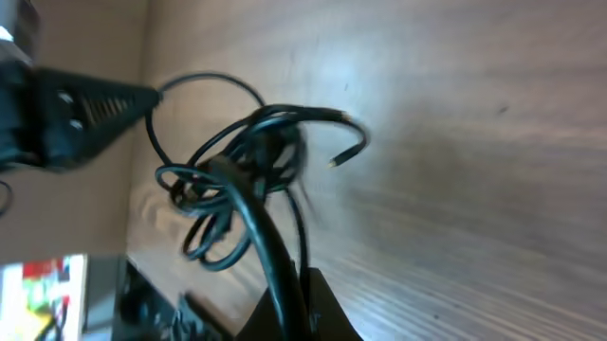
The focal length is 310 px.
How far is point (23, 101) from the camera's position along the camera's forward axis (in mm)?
200

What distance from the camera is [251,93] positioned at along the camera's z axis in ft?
1.62

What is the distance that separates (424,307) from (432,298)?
0.01 metres

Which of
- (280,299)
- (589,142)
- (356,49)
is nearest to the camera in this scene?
(280,299)

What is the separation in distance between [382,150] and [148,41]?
78.5 centimetres

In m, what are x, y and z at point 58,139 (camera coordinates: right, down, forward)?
(-0.168, -0.021, 0.211)

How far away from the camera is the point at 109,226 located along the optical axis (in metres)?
0.86

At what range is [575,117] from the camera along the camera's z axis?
220 mm

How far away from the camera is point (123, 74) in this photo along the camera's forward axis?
0.83 meters

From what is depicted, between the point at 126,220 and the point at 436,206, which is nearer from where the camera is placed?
the point at 436,206

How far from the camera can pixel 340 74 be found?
1.211 feet

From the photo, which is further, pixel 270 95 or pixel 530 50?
pixel 270 95

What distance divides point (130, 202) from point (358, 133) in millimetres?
780

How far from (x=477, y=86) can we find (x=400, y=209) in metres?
0.13

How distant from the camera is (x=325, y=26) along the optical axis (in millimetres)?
388

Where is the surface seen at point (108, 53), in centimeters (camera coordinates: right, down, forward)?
(-50.6, -30.7, 80.3)

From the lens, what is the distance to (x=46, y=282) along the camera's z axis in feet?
5.93

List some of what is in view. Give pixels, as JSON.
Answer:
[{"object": "knot", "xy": [241, 155]}]
